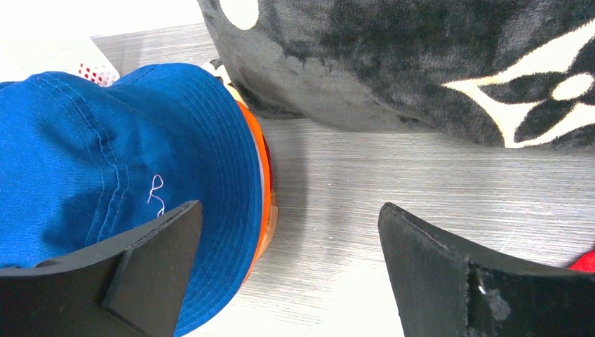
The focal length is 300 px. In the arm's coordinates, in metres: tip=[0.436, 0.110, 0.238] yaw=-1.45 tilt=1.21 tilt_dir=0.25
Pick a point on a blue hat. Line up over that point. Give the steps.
Blue hat: pixel (118, 151)
Spot straight below the gripper: (351, 244)
Error right in the image ≈ -0.091 m
Error up in the image ≈ 0.033 m
Image right, in the arm's axes = (cos(yaw), sin(yaw)) = (cos(-1.45), sin(-1.45)) = (0.121, -0.993)
Image up, in the arm's axes = (-sin(yaw), cos(yaw)) = (0.993, 0.121)
Move = error right × image right + error up × image up = -0.091 × (0.121, -0.993) + 0.033 × (0.993, 0.121) = (0.022, 0.094) m
Target = tip + move = (0.436, 0.110) + (0.022, 0.094) = (0.458, 0.204) m
Distance to move = √(0.022² + 0.094²) = 0.097 m
Already lined up (within 0.02 m)? 0.097 ≥ 0.02, so no
